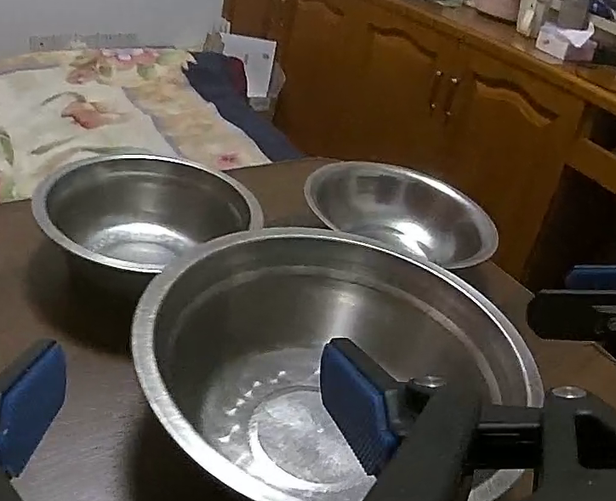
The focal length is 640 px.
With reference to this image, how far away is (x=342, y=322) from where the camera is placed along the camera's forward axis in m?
0.329

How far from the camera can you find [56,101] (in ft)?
3.940

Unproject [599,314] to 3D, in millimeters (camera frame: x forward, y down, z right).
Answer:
(224, 25, 112)

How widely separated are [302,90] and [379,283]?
182.0 cm

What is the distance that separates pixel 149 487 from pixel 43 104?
1.115 metres

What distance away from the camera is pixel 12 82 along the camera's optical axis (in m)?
1.243

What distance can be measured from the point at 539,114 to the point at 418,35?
1.411 feet

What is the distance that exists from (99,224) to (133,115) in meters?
0.907

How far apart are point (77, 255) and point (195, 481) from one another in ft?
0.412

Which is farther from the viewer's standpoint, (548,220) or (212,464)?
(548,220)

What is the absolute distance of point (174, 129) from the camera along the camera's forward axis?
3.949 ft

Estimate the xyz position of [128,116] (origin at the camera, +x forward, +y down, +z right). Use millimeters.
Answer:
(1207, -267, -353)

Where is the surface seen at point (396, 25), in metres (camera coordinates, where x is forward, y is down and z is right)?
(1.666, -0.610, 0.259)

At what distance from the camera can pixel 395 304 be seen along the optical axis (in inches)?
12.88

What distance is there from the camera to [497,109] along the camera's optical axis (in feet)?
4.771

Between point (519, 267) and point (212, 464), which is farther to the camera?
point (519, 267)

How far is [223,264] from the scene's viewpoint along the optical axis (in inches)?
11.67

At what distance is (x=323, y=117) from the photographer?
2.000 metres

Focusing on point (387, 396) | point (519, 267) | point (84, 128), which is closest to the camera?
point (387, 396)

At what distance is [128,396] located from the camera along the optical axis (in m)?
0.288

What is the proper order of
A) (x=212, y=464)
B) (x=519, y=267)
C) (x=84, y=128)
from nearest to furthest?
(x=212, y=464)
(x=84, y=128)
(x=519, y=267)

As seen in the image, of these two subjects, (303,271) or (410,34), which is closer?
(303,271)

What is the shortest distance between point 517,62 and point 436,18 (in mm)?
282
